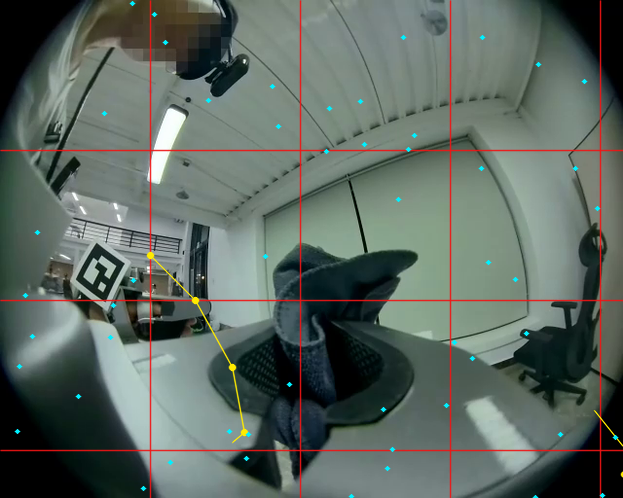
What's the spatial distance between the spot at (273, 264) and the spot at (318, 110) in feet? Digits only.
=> 7.1
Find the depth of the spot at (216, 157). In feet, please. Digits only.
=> 4.8
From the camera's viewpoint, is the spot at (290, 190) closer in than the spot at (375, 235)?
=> No.
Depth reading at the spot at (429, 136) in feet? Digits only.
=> 3.7
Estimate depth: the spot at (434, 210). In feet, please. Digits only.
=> 3.9
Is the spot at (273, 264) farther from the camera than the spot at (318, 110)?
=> Yes.
